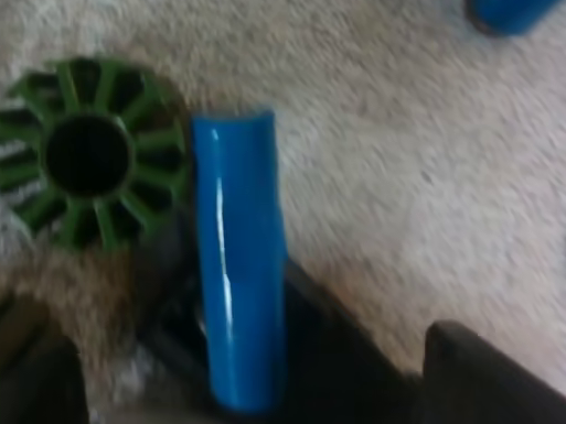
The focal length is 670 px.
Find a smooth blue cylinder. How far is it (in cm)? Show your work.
Position in the image: (241, 226)
Edge pixels: (201, 267), (285, 260)
Span in pixels = √((285 - 201)² + (267 - 260)²) = 84 px
Real span ≈ 1.9 cm
Depth = focal length · real span / span in pixels = 670 · 1.9 / 84 = 15.2 cm
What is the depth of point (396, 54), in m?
0.173
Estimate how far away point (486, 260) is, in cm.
17.9
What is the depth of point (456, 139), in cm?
17.6
